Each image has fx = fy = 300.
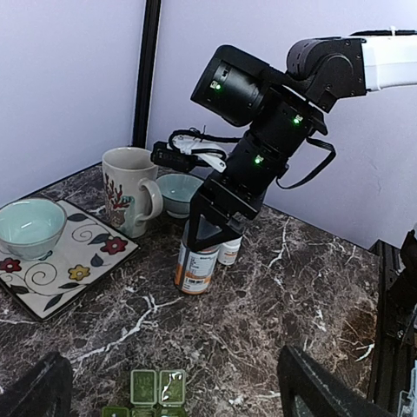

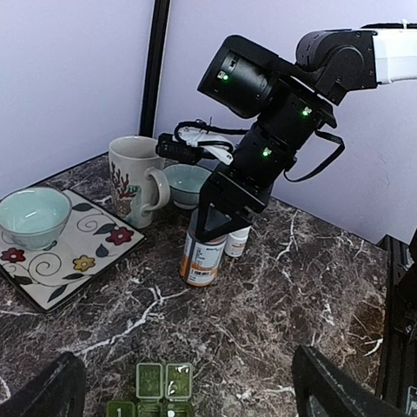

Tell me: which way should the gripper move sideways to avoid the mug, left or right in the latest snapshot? right
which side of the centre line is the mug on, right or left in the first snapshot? left
